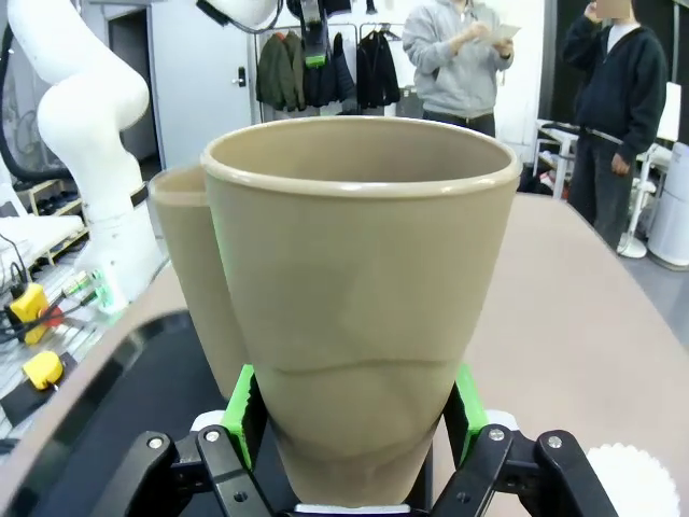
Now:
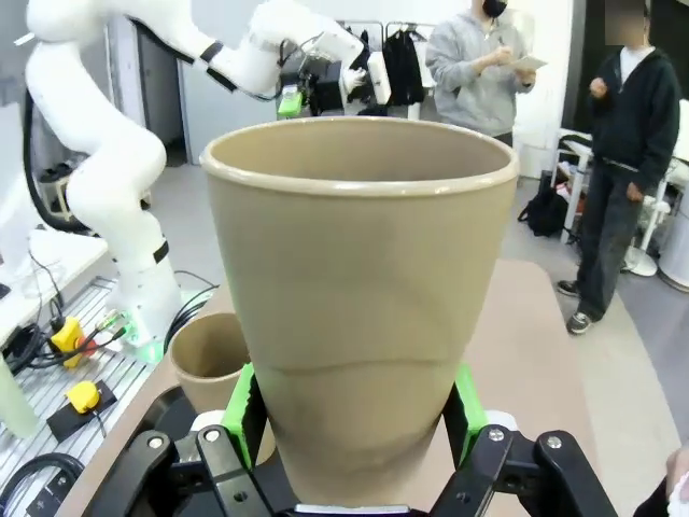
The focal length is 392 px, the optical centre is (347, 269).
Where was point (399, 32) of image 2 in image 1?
[373, 33]
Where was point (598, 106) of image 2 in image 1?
[579, 79]
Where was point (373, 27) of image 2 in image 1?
[346, 29]
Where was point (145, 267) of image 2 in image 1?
[121, 212]
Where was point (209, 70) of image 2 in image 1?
[198, 2]
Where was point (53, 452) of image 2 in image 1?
[6, 438]
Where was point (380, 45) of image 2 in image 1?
[354, 47]
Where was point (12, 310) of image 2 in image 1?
out of view
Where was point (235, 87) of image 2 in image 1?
[225, 19]
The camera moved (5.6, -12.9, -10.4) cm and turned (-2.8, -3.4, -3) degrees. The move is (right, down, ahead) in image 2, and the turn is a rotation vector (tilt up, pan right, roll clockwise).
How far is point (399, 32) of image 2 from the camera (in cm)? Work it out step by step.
Same point in image 1: (373, 33)
Lens distortion: too large to triangulate
Depth by eye ≈ 311.4 cm
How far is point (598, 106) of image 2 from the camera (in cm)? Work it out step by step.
Same point in image 1: (579, 79)
Lens distortion: too large to triangulate
Depth by eye ≈ 135.7 cm
